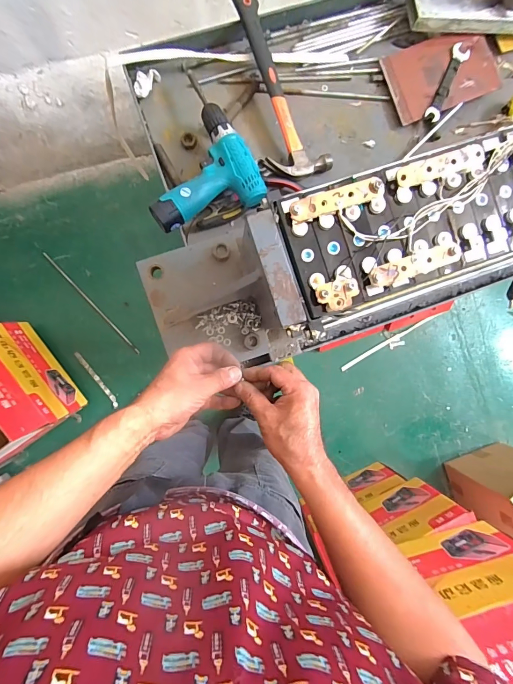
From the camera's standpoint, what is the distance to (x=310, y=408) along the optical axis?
1.330 ft

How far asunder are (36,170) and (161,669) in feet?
4.974

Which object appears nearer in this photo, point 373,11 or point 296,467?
point 296,467

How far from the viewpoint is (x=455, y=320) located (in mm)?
1444

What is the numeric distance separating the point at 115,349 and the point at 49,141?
29.29 inches

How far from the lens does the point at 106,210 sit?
4.321ft

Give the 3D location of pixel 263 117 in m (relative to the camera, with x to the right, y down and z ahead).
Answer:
(0.014, -0.430, 0.685)

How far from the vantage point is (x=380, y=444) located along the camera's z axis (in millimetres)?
1425

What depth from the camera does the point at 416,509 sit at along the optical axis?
103.4 cm

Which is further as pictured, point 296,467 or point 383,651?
point 296,467

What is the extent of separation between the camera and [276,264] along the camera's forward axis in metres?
0.391

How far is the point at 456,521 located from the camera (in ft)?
3.120

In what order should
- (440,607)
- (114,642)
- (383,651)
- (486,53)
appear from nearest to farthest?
(114,642)
(383,651)
(440,607)
(486,53)

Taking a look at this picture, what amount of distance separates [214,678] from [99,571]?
114 mm

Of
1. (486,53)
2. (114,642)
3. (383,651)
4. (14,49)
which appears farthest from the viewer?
(14,49)

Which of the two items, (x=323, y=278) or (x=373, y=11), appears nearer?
(x=323, y=278)

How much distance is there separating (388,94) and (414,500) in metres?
1.053

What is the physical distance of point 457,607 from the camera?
0.701 meters

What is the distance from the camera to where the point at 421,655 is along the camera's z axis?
0.305 m

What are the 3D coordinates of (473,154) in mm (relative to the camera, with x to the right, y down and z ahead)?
(240, -208, 396)

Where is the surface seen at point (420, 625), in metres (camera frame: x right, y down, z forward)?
(0.146, 0.253, 0.319)

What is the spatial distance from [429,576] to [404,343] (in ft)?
2.723

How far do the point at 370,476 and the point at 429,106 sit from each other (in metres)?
1.167
